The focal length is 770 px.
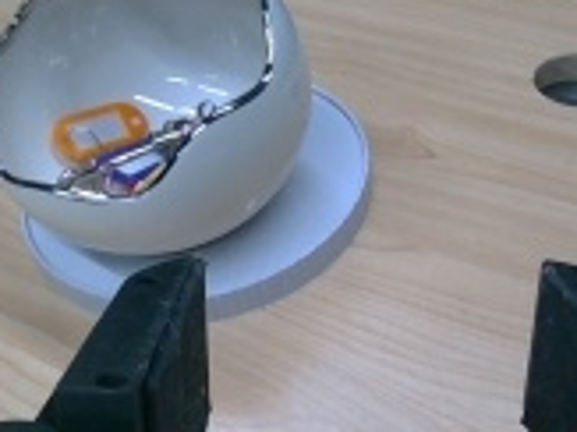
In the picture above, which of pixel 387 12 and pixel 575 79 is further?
pixel 387 12

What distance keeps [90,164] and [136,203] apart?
0.081 meters

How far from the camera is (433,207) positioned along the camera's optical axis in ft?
1.169

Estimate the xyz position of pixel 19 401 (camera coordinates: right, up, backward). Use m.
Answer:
(-0.108, -0.075, -0.307)

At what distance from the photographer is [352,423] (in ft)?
0.915

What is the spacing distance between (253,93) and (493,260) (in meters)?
0.127

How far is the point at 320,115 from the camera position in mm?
397

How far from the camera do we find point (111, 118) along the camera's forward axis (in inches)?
14.58

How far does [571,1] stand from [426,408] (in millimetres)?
301

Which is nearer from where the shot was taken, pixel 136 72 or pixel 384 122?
pixel 136 72

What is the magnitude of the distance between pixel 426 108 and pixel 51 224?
207mm

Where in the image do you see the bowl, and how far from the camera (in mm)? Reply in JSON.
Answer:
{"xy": [136, 136], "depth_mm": 364}

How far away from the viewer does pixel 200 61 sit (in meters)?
0.364

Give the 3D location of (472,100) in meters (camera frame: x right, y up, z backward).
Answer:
(0.098, 0.060, -0.412)

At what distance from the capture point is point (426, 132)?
15.64 inches

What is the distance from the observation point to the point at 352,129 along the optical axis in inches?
15.15

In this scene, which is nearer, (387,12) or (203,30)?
(203,30)

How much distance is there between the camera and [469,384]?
284mm
